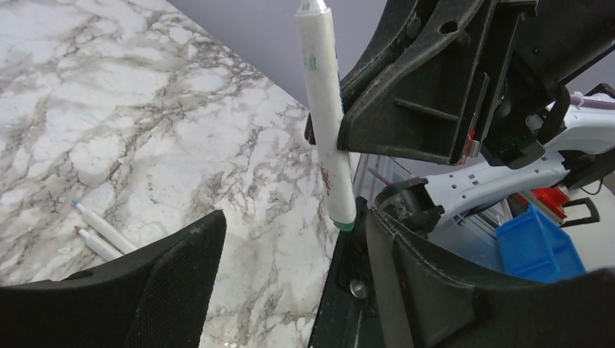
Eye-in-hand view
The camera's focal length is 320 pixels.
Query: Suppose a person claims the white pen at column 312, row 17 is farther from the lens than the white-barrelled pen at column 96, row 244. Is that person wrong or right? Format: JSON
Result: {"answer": "wrong"}
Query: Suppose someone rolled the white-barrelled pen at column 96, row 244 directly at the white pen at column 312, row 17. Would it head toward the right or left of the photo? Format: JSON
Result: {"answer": "right"}
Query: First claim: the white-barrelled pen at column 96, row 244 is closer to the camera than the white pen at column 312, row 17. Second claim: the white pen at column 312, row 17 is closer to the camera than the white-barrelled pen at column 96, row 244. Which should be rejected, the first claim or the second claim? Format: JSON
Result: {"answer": "the first claim"}
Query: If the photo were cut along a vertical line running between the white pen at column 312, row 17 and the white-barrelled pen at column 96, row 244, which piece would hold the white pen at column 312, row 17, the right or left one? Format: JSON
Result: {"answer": "right"}
